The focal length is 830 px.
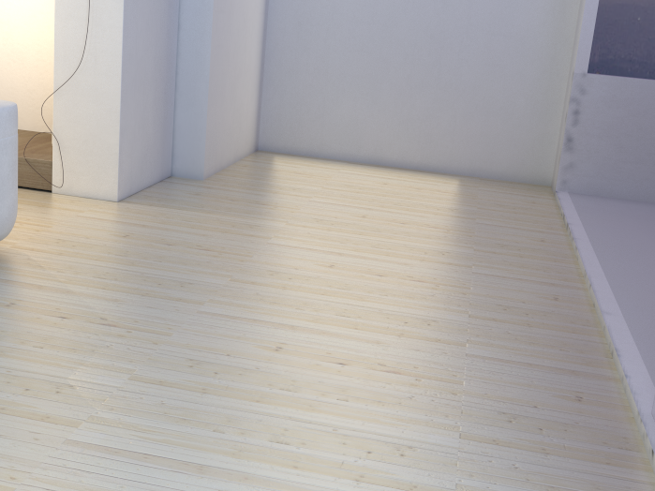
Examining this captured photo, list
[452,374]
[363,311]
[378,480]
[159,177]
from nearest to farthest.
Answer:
[378,480]
[452,374]
[363,311]
[159,177]

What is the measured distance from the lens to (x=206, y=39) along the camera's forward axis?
14.9ft

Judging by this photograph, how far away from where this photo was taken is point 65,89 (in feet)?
13.1

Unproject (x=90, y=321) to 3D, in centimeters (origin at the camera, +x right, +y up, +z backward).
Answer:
(-75, -24, -263)

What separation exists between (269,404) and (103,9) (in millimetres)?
2415

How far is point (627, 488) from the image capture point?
1976mm

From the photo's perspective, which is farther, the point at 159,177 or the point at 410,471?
the point at 159,177

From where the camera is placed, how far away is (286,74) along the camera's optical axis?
5.68 metres

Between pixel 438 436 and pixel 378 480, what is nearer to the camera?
pixel 378 480

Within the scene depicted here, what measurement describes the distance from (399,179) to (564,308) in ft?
7.44

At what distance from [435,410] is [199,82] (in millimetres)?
2883

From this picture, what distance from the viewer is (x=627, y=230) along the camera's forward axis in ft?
14.2

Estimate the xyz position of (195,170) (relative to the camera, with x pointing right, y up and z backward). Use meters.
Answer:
(-0.76, 0.43, -4.74)

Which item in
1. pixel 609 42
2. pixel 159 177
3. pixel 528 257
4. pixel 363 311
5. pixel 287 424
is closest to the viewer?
pixel 287 424

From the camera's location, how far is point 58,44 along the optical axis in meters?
3.94

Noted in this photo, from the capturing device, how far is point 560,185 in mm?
5203

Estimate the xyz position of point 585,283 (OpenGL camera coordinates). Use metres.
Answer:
(1.08, -0.16, -3.50)

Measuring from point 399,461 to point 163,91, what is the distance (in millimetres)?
3005

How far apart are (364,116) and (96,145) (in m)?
2.17

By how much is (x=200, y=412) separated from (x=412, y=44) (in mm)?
3873

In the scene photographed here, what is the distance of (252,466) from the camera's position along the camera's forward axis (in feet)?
6.29

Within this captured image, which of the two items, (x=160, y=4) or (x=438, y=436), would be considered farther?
(x=160, y=4)

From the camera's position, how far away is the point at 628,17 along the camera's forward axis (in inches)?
345
